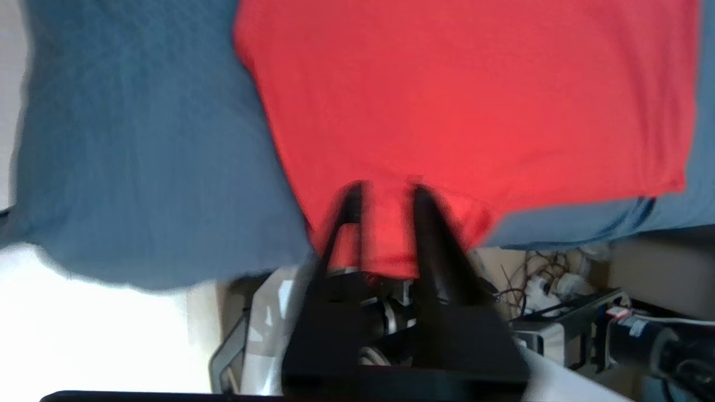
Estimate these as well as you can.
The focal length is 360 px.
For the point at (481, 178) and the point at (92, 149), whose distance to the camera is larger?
the point at (481, 178)
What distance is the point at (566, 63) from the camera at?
371 millimeters
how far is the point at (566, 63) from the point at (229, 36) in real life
336 millimeters
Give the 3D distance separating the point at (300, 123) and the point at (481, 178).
191 millimeters
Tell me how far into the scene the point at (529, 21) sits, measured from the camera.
335 millimeters
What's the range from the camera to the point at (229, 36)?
211 millimeters
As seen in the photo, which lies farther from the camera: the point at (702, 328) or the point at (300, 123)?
the point at (702, 328)
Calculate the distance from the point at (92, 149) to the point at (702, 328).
1470 millimeters
